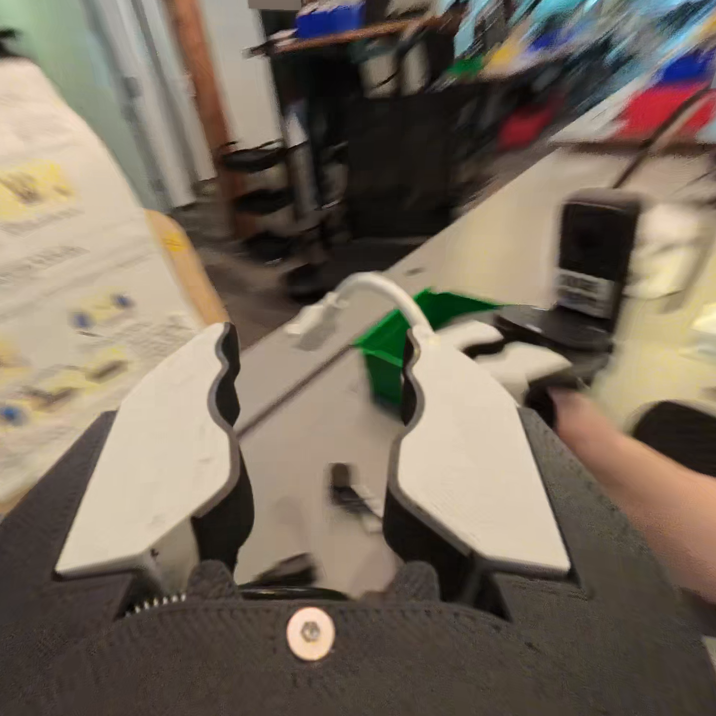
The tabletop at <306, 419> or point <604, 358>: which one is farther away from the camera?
the tabletop at <306, 419>
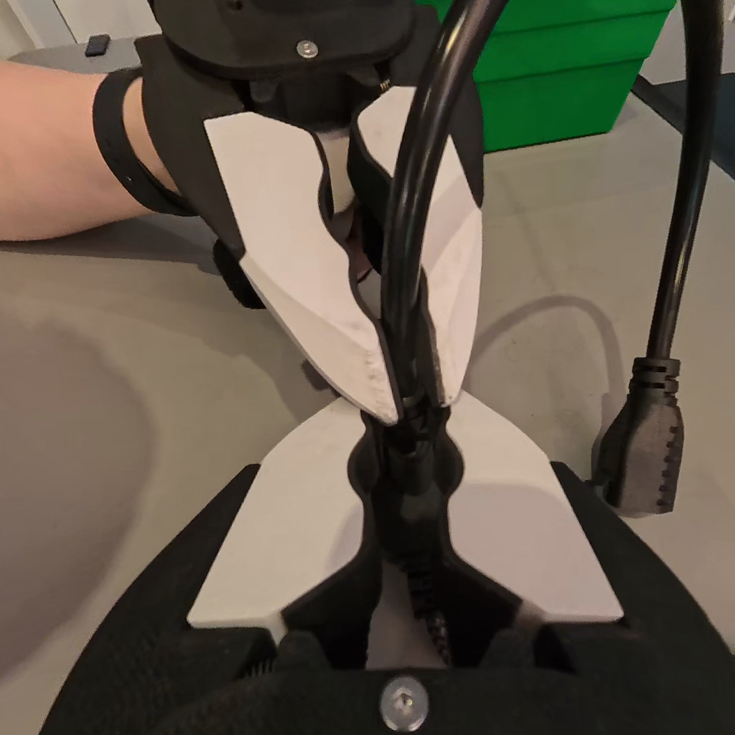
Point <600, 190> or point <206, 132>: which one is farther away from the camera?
point <600, 190>
